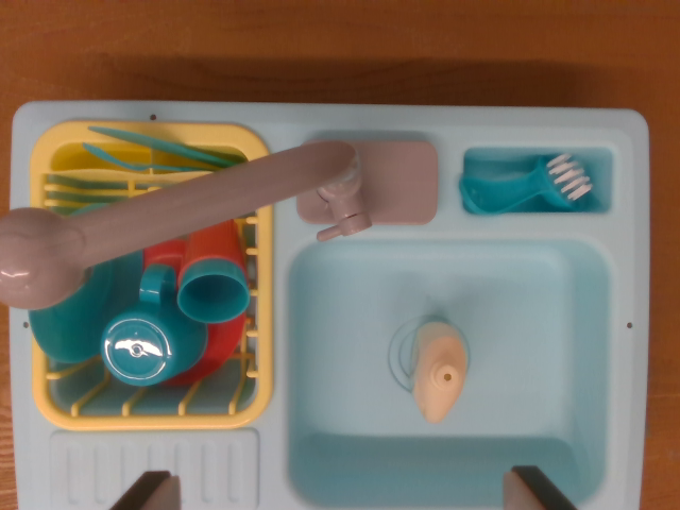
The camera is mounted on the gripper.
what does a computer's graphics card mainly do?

renders images for the display

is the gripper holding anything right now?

no, nothing is visible between the gripper's fingers.

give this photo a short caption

a toy sink with play dishes seen from above.

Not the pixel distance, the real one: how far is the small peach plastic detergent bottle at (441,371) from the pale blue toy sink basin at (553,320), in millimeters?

137 mm

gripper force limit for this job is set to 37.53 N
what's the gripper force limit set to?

the gripper force limit is 37.53 N.

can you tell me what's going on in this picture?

it's a top-down view of a light blue toy kitchen sink on a wooden surface, with toy dishes in a yellow rack, a brush in a small tray and a peach-coloured item in the basin.

